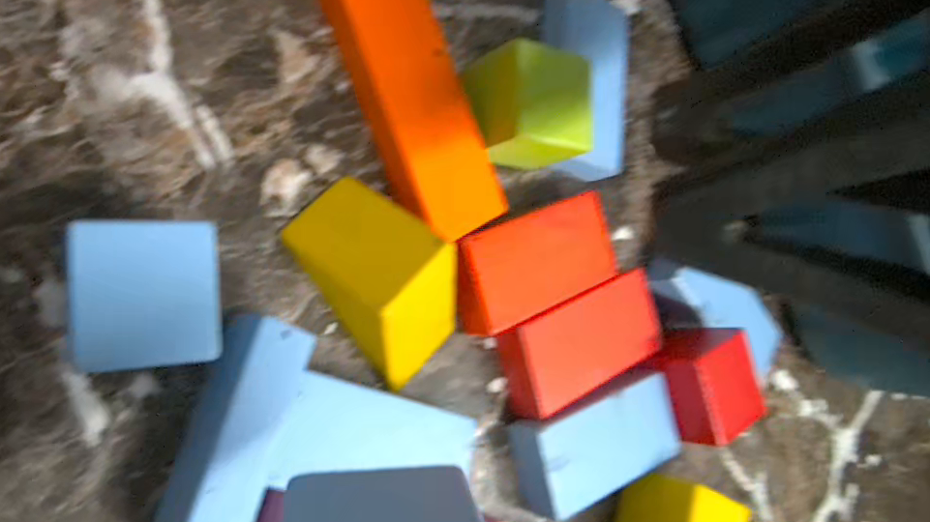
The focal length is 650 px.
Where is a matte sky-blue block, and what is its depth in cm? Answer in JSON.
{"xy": [601, 445], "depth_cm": 21.2}
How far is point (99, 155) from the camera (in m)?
0.164
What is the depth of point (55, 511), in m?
0.152
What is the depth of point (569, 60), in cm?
20.3
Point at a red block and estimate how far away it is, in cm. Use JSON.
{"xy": [595, 335], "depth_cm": 21.7}
